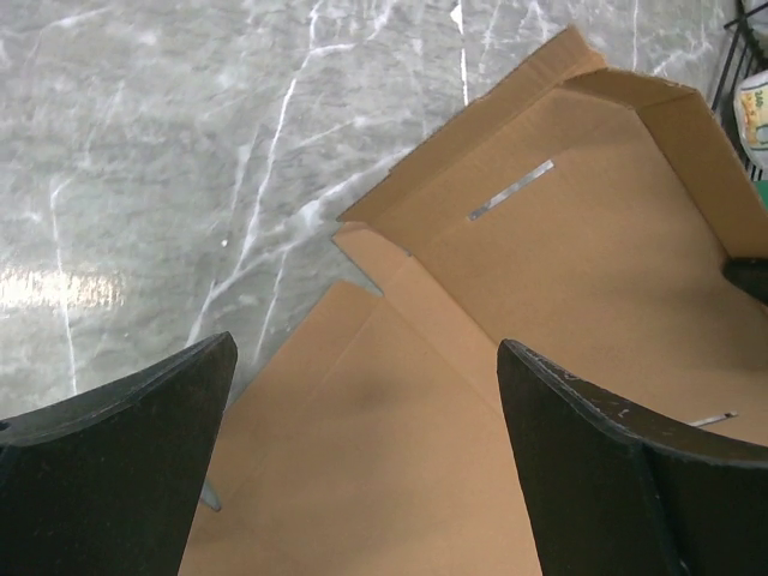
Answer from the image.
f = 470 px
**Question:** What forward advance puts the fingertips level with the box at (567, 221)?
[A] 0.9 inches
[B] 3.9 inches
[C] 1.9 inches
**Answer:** B

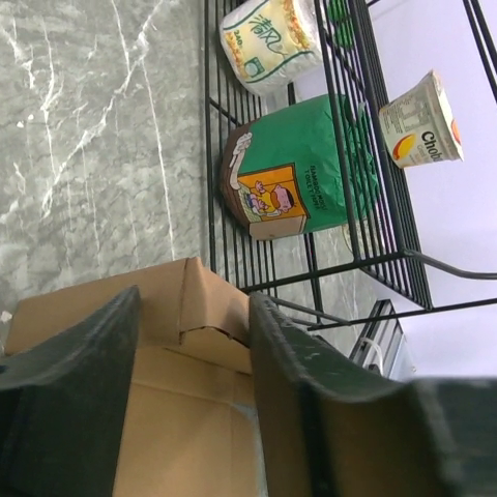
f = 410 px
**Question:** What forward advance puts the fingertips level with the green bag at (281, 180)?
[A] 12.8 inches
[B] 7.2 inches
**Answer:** B

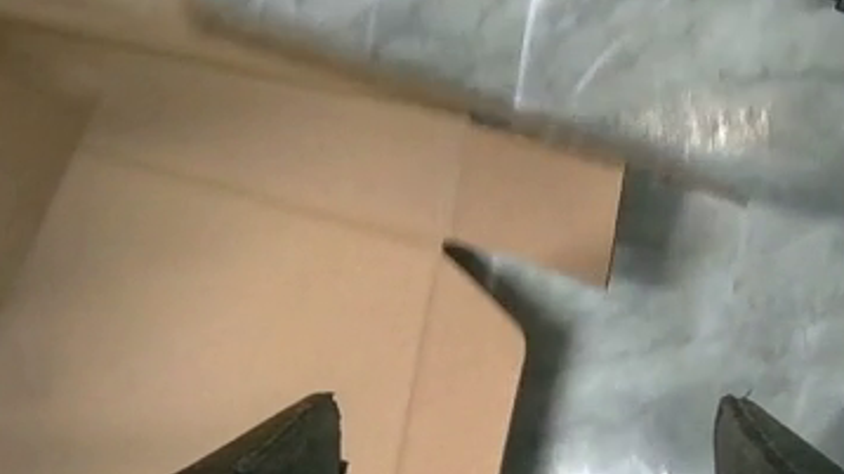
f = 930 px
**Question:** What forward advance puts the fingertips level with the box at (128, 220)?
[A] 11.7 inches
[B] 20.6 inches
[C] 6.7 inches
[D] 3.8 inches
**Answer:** D

